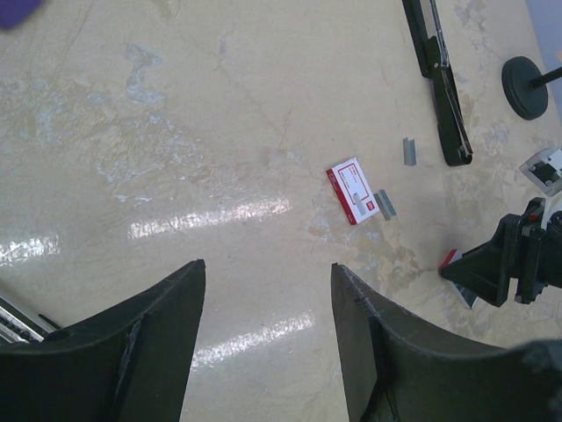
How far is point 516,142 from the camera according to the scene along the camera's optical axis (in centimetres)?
57.6

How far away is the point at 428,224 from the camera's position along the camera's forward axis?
44.7 cm

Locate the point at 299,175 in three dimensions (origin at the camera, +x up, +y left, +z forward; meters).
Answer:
(0.041, -0.014, 0.368)

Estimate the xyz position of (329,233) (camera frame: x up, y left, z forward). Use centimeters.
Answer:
(-2.1, -4.7, 37.4)

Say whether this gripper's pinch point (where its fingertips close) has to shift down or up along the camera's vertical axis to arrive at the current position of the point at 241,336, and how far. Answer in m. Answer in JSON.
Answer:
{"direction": "down", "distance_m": 0.087}

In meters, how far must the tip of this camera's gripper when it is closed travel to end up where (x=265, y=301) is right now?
0.189

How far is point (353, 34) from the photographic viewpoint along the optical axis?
44.1 cm

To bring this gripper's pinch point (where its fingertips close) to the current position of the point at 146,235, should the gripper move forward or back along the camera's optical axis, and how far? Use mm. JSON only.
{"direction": "forward", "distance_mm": 141}

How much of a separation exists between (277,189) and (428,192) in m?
0.224

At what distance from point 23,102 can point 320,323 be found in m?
0.323

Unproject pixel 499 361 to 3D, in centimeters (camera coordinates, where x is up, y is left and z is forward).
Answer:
(-1.8, -2.5, 4.0)

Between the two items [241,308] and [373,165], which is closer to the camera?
[241,308]

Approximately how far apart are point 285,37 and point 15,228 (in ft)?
1.062

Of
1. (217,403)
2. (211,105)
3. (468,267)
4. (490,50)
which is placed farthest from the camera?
(490,50)

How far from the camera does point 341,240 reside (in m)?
0.379

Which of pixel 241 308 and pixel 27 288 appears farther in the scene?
pixel 241 308

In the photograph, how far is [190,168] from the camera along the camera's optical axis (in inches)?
12.41

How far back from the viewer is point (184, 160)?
1.031ft

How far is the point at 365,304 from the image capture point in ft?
0.319

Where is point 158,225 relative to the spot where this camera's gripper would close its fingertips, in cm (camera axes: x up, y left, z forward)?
(1.4, 10.2, 14.6)

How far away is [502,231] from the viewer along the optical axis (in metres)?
0.348

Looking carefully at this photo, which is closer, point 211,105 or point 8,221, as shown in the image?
point 8,221

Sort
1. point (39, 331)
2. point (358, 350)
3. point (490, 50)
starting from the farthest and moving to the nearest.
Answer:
point (490, 50)
point (39, 331)
point (358, 350)

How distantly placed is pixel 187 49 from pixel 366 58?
0.234 metres

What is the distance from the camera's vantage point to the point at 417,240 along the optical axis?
17.01 inches

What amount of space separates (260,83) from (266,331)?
254 mm

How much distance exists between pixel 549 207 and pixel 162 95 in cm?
39.0
